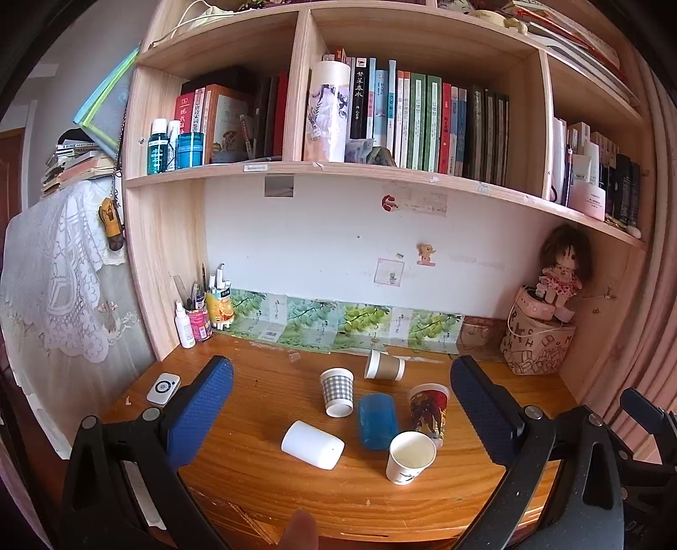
- If every pixel's x is replaced by image width minus x, does the red printed cup at 428,408 then sit to the right or left of the spray bottle at 185,324?
= left
- First claim: the blue cup at 378,421 is nearer the camera than the spray bottle at 185,324. Second claim: the spray bottle at 185,324 is nearer the camera than the blue cup at 378,421. Which is false, the first claim or the second claim?
= the second claim
- On a slide of this picture viewed from its printed side, which way from the red printed cup at 428,408 is the doll, left or right?
= right
- Suppose the image is rotated 180 degrees. Which of the doll or the checked cup at 337,391 would end up nearer the bottom edge?
= the doll
- If this photo were mirrored horizontally, which would appear on the left, the spray bottle at 185,324 or the doll?
= the doll
